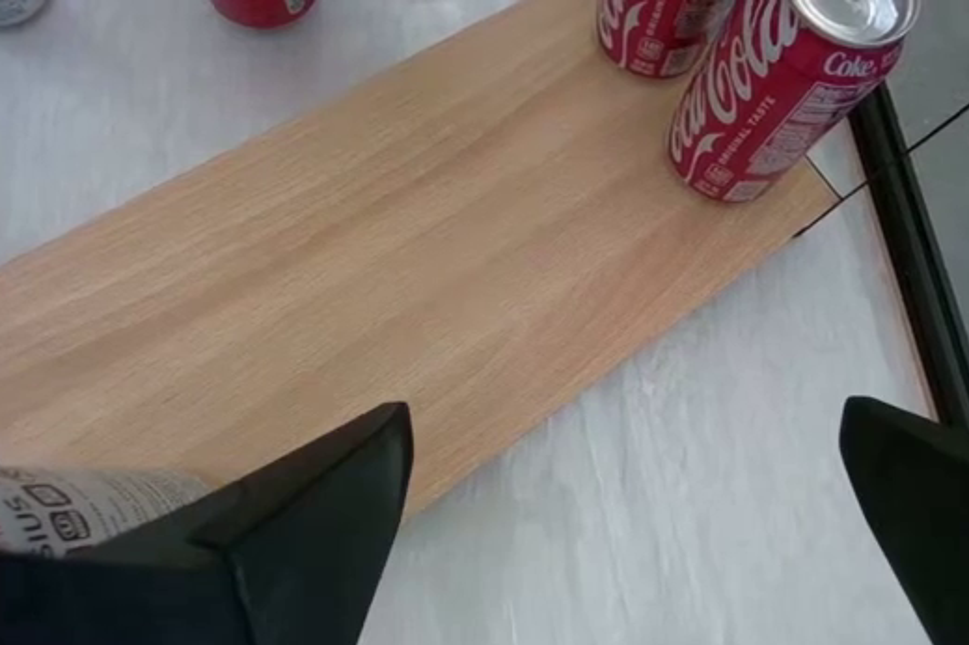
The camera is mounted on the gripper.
State which side of the image the can seen at (805, 53) should be moved toward to align with the gripper.

left

The spot occupied by the can seen at (805, 53) is where the lid seen at (859, 30) needs to end up; what move in the camera's left/right, up/down and forward/back directions gets it there?

left: 17 millimetres; down: 5 millimetres; forward: 6 millimetres

